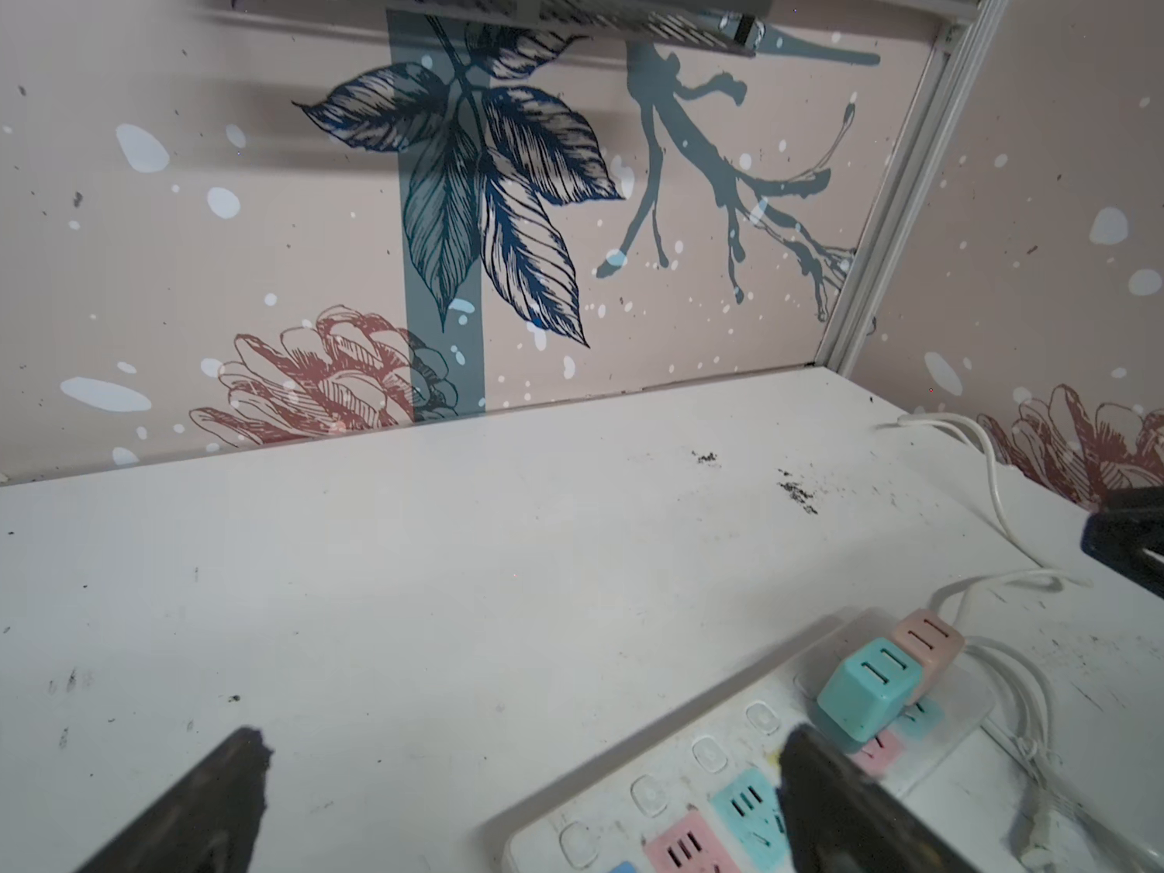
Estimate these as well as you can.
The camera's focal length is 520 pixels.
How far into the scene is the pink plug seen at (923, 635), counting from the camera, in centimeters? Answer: I'd say 28.7 cm.
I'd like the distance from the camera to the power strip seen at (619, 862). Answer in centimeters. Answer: 23.2 cm from the camera.
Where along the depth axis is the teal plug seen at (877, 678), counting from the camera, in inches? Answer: I'd estimate 10.3 in.
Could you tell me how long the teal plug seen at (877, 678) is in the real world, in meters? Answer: I'd put the teal plug seen at (877, 678) at 0.049 m.
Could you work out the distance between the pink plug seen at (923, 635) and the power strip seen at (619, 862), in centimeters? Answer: Straight line: 20.1 cm.
